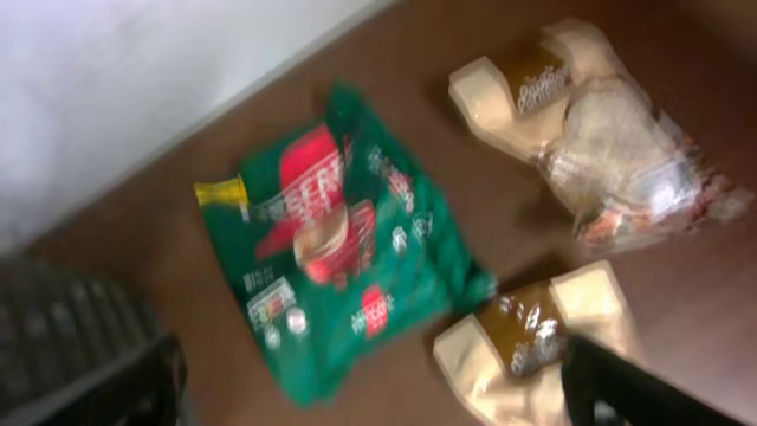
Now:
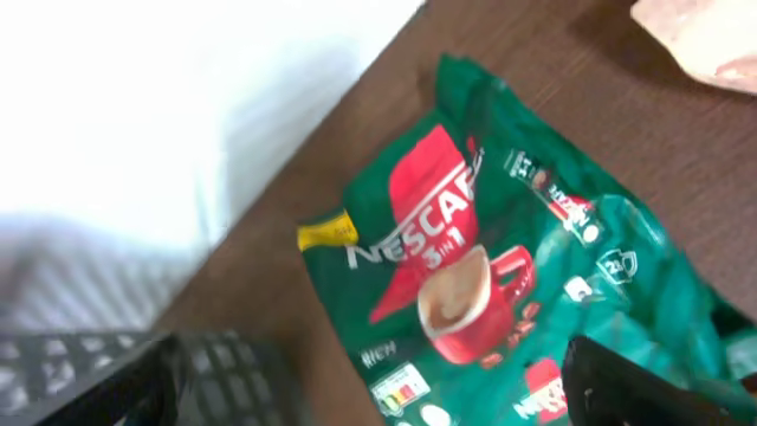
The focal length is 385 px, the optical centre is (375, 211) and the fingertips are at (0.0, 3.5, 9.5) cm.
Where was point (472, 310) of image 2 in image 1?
[333, 244]
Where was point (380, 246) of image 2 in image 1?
[265, 203]
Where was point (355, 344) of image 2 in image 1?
[238, 271]
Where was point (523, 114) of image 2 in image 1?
[384, 129]
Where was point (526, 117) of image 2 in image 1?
[384, 130]
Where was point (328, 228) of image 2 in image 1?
[223, 190]
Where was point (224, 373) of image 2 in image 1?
[99, 302]
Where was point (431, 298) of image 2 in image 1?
[304, 239]
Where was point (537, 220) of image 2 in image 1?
[380, 193]
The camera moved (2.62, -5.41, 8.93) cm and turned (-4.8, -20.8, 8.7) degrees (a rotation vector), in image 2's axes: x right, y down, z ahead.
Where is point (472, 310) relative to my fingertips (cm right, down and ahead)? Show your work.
Match in image 1: (333, 244)
Lens distortion: small
Without the rotation = (333, 244) rotated by (4.8, 20.8, -8.7) degrees = (478, 207)
Disparity in y = 207 - 310 = -103 px
Pixels from centre = 207 - 211 = -4 px
Depth = (focal length × move down - pixels from centre × move ahead) / disparity = (385 × (-5.41) - (-4) × 8.93) / (-103) = (-2082.85 - (-35.72)) / (-103) = -2047.13 / (-103) = 19.9 cm
Right of the camera = (x - centre x) × depth / focal length = (472 - 375) × 19.9 / 385 = 5.0 cm
Down from the camera = (y - centre y) × depth / focal length = (310 - 211) × 19.9 / 385 = 5.1 cm
From the fingertips = (right, down, depth) - fingertips = (5.0, 5.1, 19.9) - (0.0, 3.5, 9.5) = (5.0, 1.6, 10.4) cm
Is that point where the fingertips would close? no
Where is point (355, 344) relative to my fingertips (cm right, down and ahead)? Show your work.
Match in image 1: (238, 271)
Lens distortion: small
Without the rotation = (238, 271) rotated by (4.8, 20.8, -8.7) degrees = (391, 244)
Disparity in y = 244 - 344 = -100 px
Pixels from centre = 244 - 211 = 33 px
Depth = (focal length × move down - pixels from centre × move ahead) / disparity = (385 × (-5.41) - 33 × 8.93) / (-100) = (-2082.85 - 294.69) / (-100) = -2377.54 / (-100) = 23.8 cm
Right of the camera = (x - centre x) × depth / focal length = (355 - 375) × 23.8 / 385 = -1.2 cm
Down from the camera = (y - centre y) × depth / focal length = (344 - 211) × 23.8 / 385 = 8.2 cm
From the fingertips = (right, down, depth) - fingertips = (-1.2, 8.2, 23.8) - (0.0, 3.5, 9.5) = (-1.2, 4.7, 14.3) cm
Is that point where the fingertips would close? no
